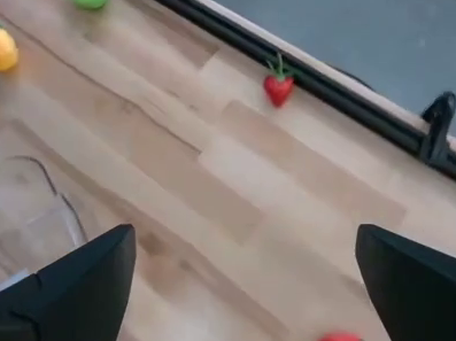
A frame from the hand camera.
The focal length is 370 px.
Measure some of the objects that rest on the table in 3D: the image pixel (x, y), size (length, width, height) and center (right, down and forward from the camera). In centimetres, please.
red toy strawberry: [278, 85], [5.1, 3.2, 2.8], [5.4, -9.6, 42.0] cm

